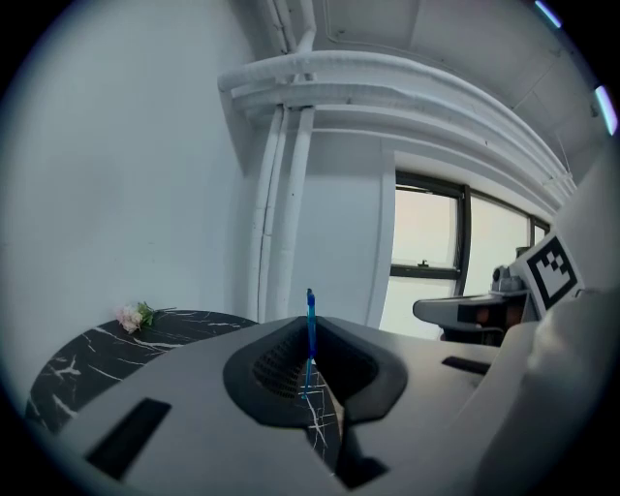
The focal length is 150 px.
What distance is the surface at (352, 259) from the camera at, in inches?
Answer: 39.3 in
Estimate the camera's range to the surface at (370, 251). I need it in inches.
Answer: 38.5 in
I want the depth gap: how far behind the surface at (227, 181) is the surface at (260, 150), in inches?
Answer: 6.6 in
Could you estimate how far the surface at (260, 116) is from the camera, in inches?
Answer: 38.0 in
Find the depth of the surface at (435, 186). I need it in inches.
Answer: 43.9 in
